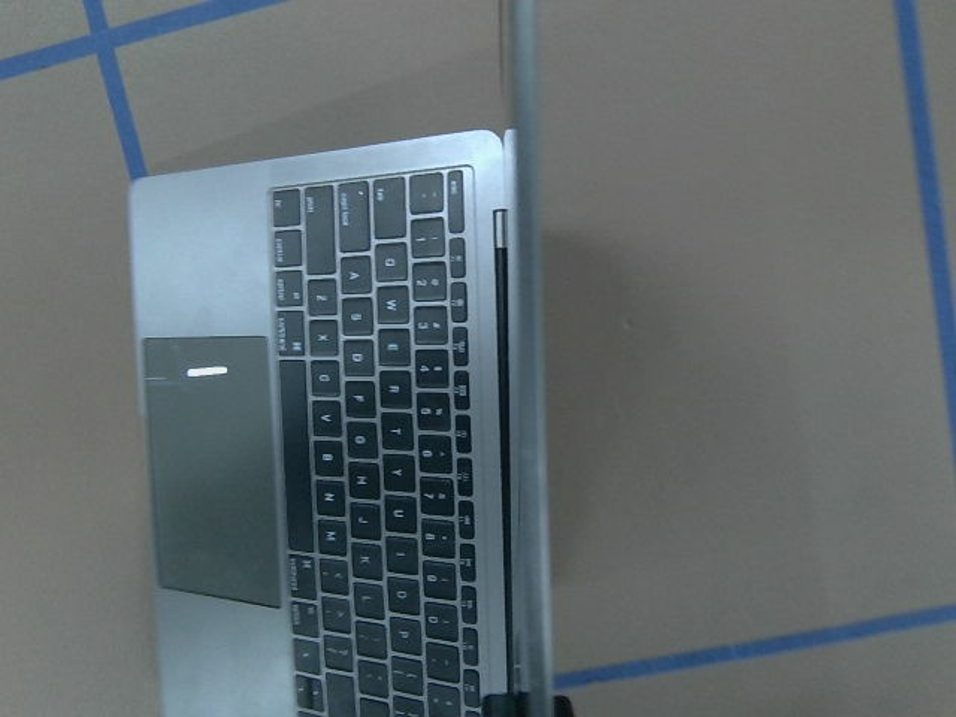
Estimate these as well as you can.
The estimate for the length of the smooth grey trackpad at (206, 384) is 0.117 m.
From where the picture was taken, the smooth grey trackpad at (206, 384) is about 0.309 m away.
